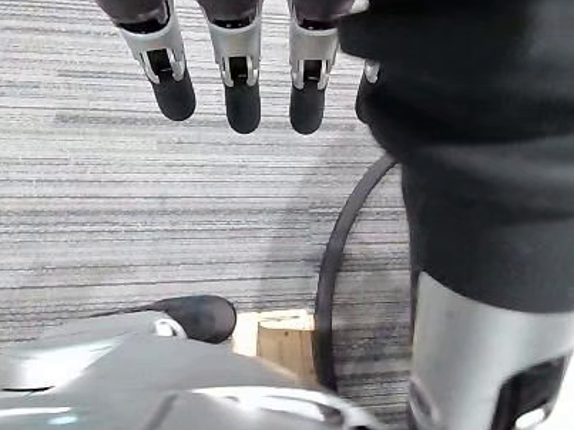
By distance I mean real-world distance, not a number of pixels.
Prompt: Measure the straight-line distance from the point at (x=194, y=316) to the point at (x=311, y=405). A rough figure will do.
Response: 41 cm

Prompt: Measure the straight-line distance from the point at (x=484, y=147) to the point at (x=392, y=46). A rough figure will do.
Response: 2 cm

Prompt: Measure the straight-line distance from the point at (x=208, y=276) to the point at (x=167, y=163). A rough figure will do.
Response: 17 cm

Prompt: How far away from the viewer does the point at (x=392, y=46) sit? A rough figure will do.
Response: 6 cm

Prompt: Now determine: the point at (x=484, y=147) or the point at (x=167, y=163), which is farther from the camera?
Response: the point at (x=167, y=163)

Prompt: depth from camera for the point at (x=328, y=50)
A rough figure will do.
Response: 17 cm

